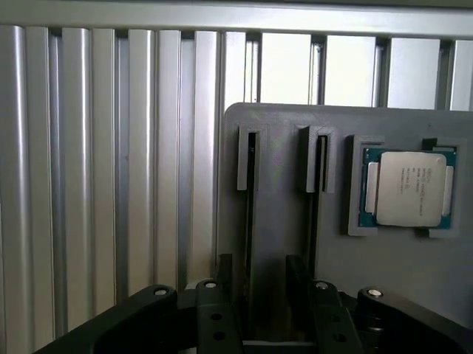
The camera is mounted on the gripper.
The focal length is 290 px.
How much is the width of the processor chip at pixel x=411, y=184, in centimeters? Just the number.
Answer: 3.7
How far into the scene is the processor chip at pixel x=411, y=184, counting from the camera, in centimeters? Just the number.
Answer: 16.1
